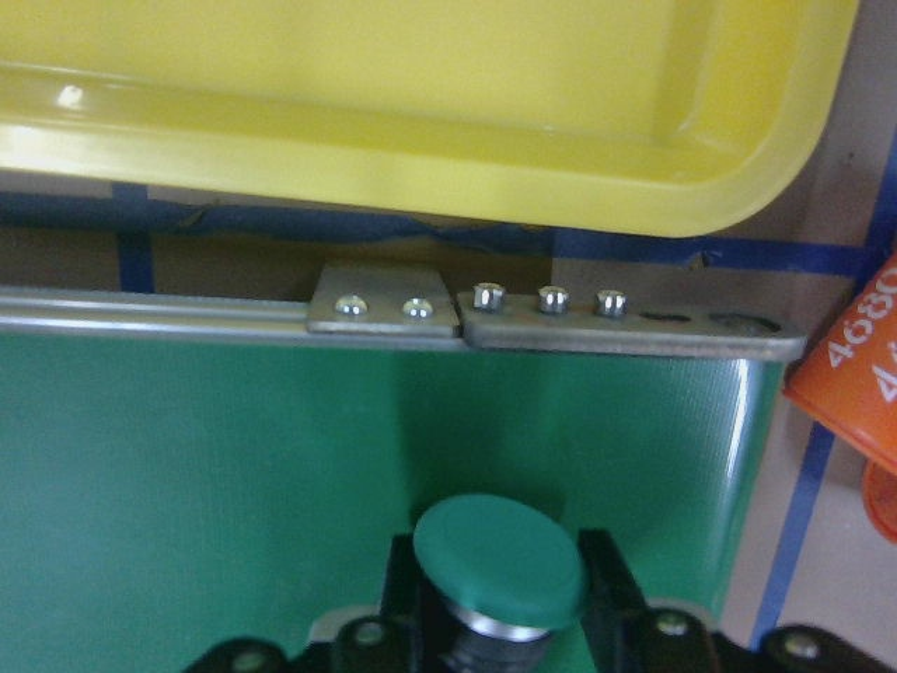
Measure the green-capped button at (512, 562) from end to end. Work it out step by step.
Physical span ≈ 3.7 cm
Edge pixels: (416, 526), (584, 590)
Span in pixels = √((584 - 416)² + (590 - 526)²) = 180 px
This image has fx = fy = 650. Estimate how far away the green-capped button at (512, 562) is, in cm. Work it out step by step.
Depth = focal length · physical span / span in pixels = 650 · 3.7 / 180 = 13.4 cm
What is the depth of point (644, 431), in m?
0.152
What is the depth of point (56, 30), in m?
0.174
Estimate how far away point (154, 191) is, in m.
0.191
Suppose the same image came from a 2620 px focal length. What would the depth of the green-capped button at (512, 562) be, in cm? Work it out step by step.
Depth = focal length · physical span / span in pixels = 2620 · 3.7 / 180 = 53.9 cm
